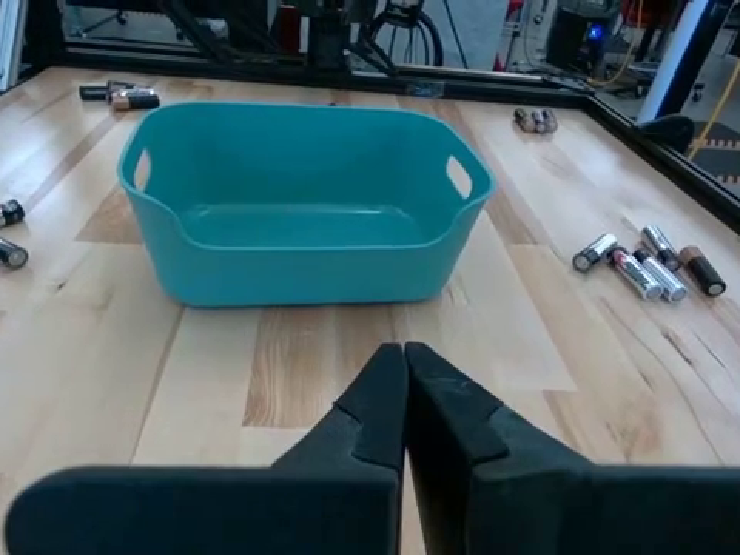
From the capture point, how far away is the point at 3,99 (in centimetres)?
51.3

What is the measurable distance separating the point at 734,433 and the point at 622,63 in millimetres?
4088

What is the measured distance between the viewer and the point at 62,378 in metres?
0.236

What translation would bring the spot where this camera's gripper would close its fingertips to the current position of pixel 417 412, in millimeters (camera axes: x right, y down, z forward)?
(2, 3, -25)

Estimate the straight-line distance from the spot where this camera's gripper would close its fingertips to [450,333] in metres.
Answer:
0.194

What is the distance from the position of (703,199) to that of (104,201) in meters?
0.542

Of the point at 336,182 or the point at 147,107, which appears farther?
the point at 147,107

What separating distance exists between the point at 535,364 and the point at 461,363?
0.043 meters

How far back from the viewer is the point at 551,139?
1.985 feet

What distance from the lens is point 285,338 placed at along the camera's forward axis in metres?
0.279

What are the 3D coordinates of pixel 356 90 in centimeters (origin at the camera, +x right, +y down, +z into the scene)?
(-1.9, -25.3, 67.7)

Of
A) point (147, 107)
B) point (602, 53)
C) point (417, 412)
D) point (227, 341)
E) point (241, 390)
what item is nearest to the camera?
point (417, 412)

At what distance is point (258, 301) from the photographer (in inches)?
11.26

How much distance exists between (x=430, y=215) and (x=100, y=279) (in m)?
0.226

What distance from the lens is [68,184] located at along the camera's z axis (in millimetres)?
388

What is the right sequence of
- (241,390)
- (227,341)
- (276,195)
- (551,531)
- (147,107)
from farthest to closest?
(147,107)
(276,195)
(227,341)
(241,390)
(551,531)

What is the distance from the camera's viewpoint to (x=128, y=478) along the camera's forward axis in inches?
1.33

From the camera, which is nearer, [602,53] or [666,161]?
[666,161]

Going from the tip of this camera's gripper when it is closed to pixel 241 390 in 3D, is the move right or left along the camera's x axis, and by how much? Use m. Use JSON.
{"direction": "left", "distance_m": 0.070}

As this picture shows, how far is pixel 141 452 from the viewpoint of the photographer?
21.0 centimetres

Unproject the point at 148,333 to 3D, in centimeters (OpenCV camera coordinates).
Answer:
(-12.1, 3.1, 26.7)

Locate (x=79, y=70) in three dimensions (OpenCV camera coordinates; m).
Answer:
(-0.372, -0.265, 0.620)

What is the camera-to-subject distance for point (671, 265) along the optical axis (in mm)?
384

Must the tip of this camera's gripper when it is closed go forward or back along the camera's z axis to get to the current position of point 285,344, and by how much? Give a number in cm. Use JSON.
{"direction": "forward", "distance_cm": 16.5}

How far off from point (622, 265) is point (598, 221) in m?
0.084

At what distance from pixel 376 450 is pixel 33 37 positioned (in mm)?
755

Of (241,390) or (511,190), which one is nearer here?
(241,390)
